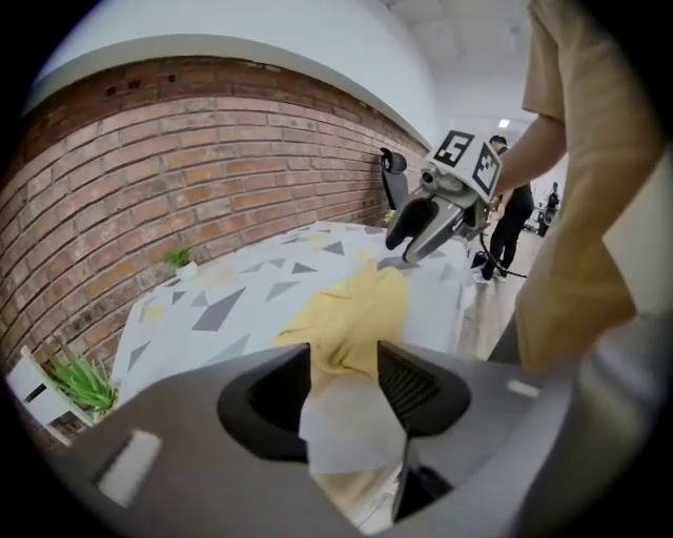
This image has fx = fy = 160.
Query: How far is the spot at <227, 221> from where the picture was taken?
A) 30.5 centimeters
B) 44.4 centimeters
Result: B
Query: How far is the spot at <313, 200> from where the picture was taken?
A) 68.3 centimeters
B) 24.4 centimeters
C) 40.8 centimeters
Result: A
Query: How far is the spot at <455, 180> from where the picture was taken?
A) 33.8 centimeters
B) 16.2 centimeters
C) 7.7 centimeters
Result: B
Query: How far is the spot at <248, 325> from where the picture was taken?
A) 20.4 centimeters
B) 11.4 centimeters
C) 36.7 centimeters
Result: A
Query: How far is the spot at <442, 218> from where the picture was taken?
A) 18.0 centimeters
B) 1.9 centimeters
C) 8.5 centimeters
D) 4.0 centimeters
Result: A
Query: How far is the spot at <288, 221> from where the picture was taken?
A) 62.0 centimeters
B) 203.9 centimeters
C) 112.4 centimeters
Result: A
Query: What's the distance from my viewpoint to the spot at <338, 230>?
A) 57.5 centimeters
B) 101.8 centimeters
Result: A
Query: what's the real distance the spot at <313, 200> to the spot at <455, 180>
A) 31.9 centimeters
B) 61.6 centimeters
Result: B
